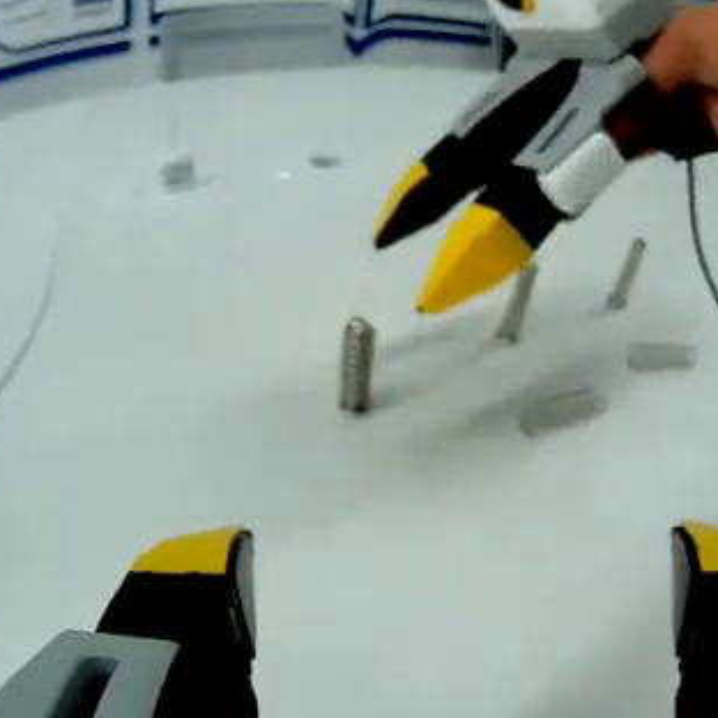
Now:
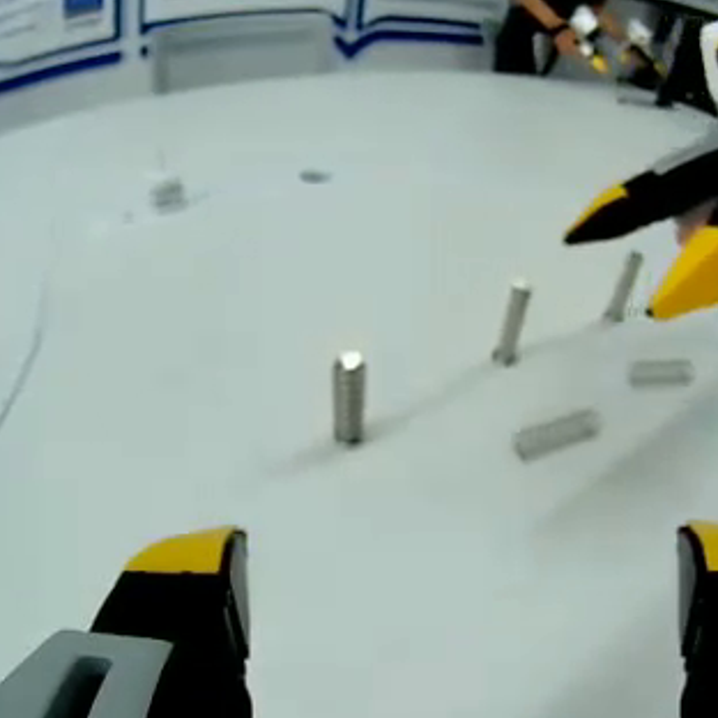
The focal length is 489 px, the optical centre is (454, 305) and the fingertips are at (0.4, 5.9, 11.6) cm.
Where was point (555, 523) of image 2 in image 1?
[559, 503]
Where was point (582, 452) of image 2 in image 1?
[585, 431]
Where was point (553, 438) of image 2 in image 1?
[557, 416]
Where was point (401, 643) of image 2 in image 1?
[404, 616]
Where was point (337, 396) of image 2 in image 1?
[344, 364]
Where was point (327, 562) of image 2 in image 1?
[331, 531]
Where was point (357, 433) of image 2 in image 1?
[364, 402]
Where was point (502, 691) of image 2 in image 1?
[504, 671]
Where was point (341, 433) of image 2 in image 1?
[347, 402]
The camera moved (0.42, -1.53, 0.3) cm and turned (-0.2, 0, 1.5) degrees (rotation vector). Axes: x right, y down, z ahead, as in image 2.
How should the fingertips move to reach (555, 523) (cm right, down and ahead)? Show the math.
Same point in image 1: (559, 503)
Lens distortion: too large to triangulate
Depth by eye ≈ 22.5 cm
Right of the camera ≈ 5.1 cm
Down from the camera ≈ 11.0 cm
Offset = (right, down, depth) - fingertips = (5.1, 11.0, 22.5) - (0.4, 5.9, 11.6) = (4.7, 5.1, 10.9) cm
Between the fingers? no
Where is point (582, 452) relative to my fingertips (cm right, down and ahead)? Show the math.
Same point in image 1: (585, 431)
Lens distortion: too large to triangulate
Depth by eye ≈ 26.5 cm
Right of the camera ≈ 7.3 cm
Down from the camera ≈ 8.4 cm
Offset = (right, down, depth) - fingertips = (7.3, 8.4, 26.5) - (0.4, 5.9, 11.6) = (6.9, 2.5, 14.9) cm
Between the fingers? no
